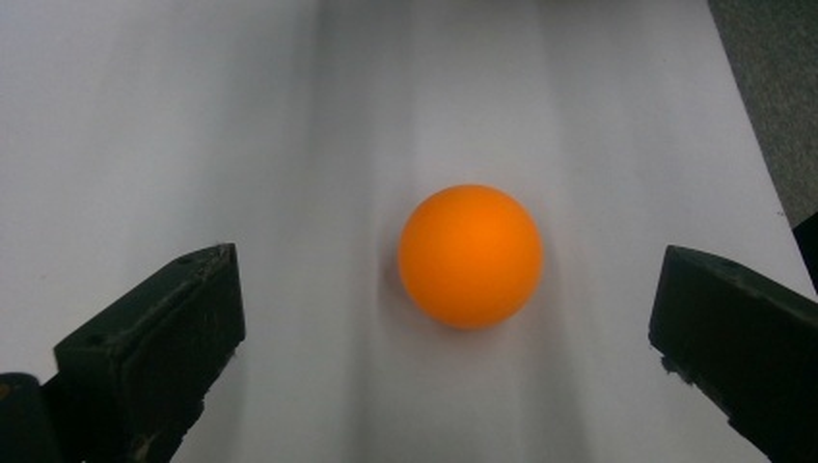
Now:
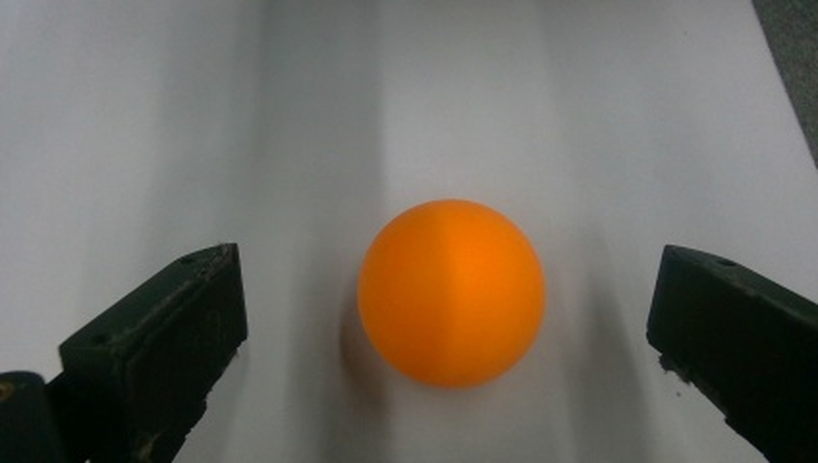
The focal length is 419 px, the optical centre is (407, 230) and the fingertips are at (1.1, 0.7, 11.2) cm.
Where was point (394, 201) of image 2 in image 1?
[423, 187]
